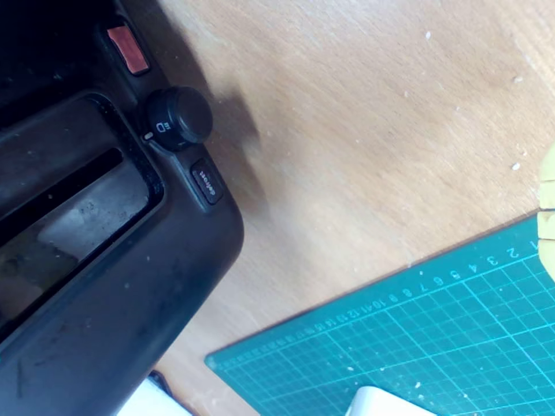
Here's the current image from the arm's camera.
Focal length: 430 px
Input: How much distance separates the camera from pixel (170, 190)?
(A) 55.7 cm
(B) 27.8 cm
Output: (B) 27.8 cm
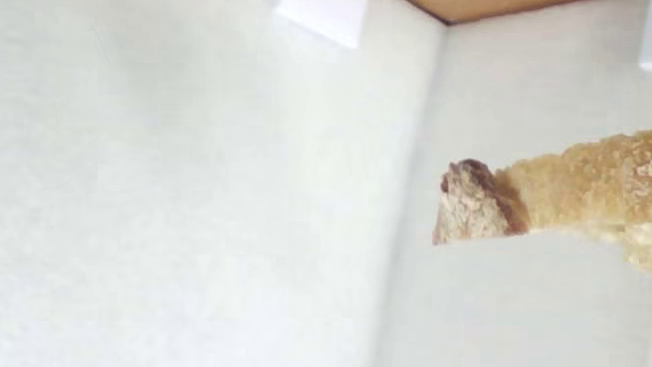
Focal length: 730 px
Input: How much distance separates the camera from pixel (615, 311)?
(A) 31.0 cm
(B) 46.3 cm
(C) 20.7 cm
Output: (B) 46.3 cm
